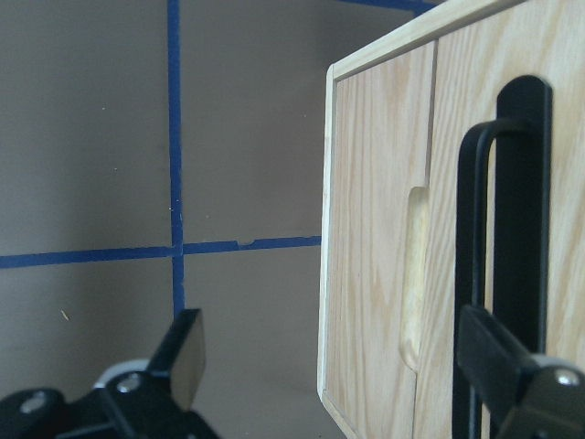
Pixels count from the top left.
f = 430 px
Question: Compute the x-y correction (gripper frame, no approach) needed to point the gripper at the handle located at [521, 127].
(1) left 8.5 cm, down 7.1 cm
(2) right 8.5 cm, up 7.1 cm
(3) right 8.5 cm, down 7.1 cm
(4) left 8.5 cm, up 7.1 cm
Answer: 2

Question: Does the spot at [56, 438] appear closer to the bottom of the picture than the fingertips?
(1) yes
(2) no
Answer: 1

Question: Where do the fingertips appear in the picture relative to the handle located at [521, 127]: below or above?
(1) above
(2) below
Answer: 2

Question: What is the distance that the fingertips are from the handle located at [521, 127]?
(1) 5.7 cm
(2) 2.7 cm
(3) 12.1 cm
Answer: 3

